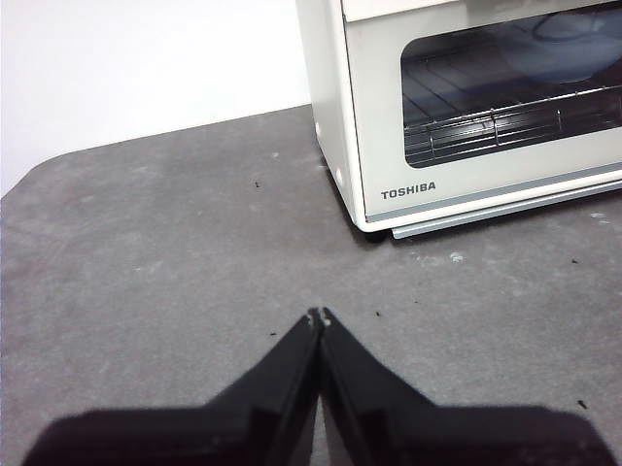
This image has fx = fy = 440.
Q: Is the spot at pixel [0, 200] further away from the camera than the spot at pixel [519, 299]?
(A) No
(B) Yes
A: B
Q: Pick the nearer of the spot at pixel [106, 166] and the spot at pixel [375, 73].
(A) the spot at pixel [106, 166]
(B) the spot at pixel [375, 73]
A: B
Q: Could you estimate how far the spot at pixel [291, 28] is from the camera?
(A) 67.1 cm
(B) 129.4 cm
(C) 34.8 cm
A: A
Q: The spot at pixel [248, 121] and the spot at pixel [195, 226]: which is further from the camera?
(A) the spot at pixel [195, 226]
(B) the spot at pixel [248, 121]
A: B
